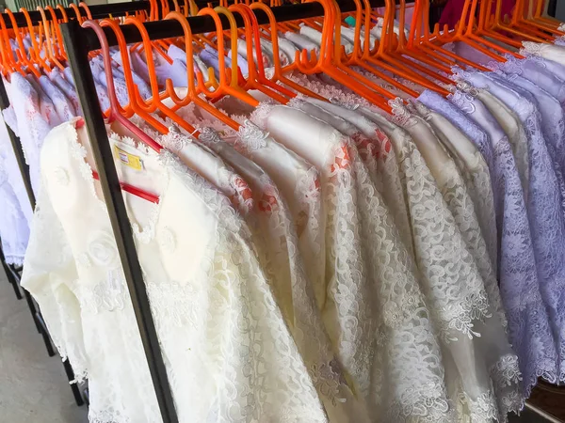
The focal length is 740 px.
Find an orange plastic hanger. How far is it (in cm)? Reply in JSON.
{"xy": [116, 114], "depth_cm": 98.6}
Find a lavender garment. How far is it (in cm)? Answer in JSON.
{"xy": [540, 208], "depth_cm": 115.4}
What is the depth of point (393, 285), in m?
1.000
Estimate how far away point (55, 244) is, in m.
1.090
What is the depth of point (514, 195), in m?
1.091
